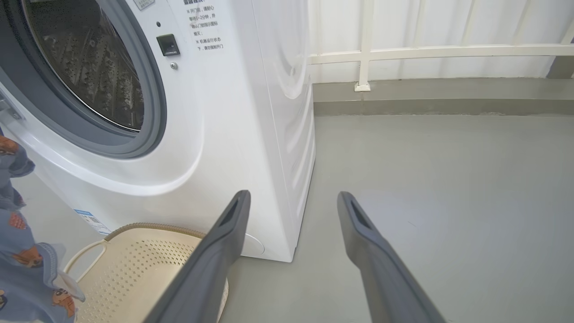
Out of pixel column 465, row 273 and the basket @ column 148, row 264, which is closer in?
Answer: pixel column 465, row 273
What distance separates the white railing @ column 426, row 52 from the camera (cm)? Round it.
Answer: approx. 82 cm
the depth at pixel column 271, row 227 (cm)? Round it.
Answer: approx. 38 cm
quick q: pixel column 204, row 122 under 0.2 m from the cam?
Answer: no
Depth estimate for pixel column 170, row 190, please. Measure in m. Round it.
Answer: approx. 0.38 m
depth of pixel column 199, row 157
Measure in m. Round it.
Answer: approx. 0.31 m
